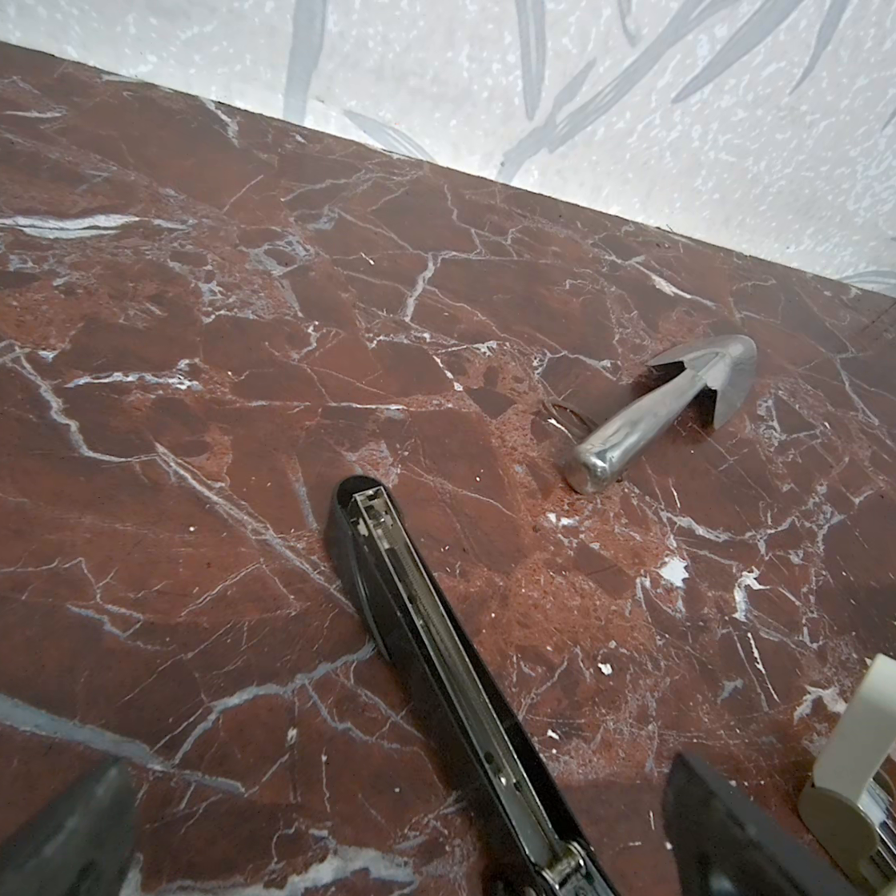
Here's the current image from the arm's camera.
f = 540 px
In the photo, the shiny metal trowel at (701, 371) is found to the right of the gripper.
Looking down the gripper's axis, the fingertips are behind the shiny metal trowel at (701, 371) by 28.1 cm.
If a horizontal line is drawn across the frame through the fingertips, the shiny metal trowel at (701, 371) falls above it.
